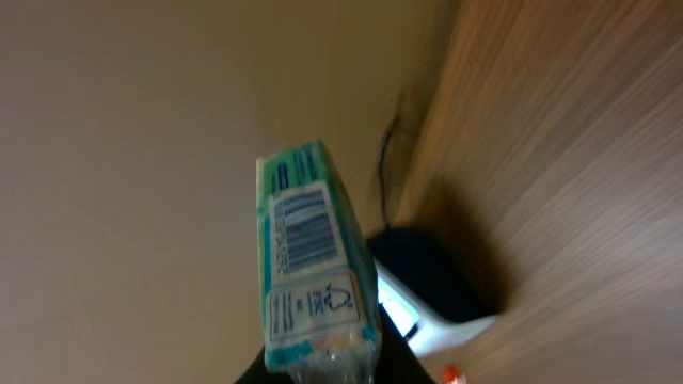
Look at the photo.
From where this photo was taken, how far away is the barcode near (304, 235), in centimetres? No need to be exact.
8 cm.
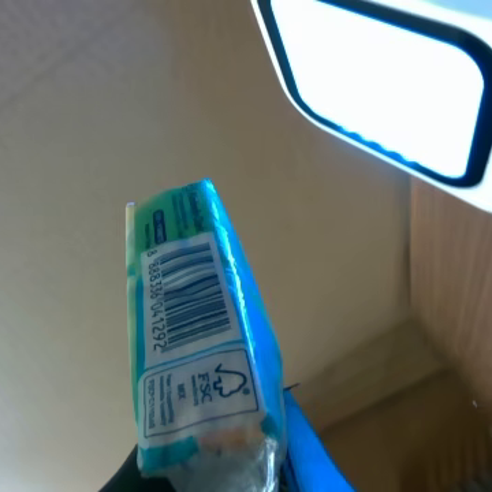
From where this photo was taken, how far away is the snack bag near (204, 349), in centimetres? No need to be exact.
7 cm.
